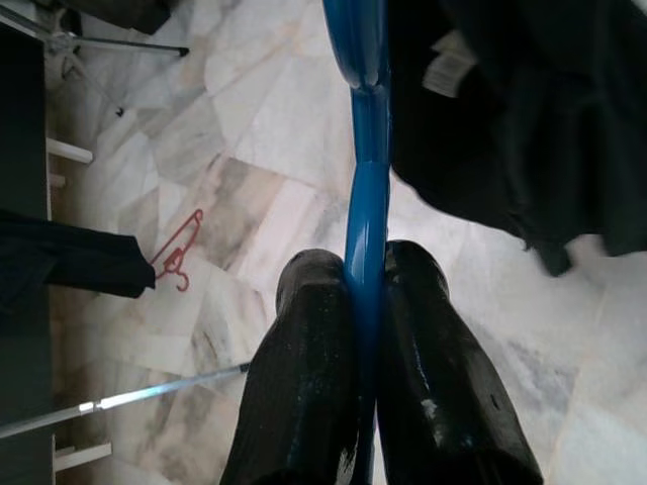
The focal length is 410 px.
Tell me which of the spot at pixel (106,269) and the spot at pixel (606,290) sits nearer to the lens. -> The spot at pixel (606,290).
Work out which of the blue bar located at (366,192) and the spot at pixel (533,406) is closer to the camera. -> The blue bar located at (366,192).
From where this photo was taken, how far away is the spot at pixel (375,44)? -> 2.9 in.
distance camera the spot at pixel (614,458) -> 24.1 in.
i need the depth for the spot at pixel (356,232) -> 3.5 in.
